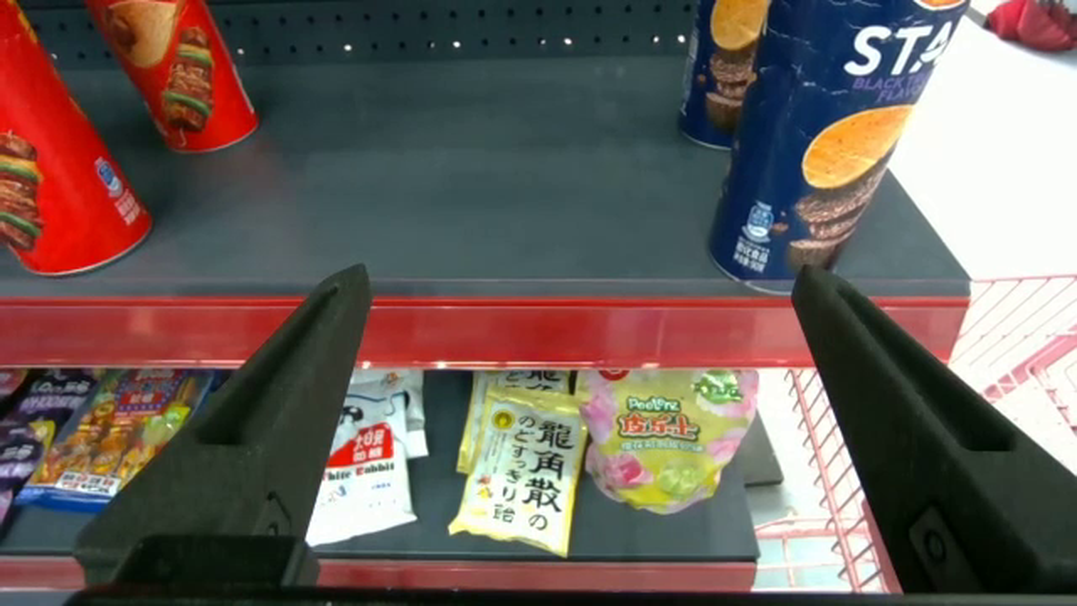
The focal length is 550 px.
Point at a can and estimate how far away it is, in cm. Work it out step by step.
Location: (162, 34)
Endpoints: (134, 85), (223, 40)
Size in the image = √((223 − 134)² + (85 − 40)²) = 100 px
Real size ≈ 6.3 cm
Depth = focal length × real size ÷ size in the image = 550 × 6.3 ÷ 100 = 34.6 cm
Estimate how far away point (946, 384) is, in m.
0.087
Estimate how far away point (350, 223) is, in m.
0.319
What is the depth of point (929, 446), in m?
0.080
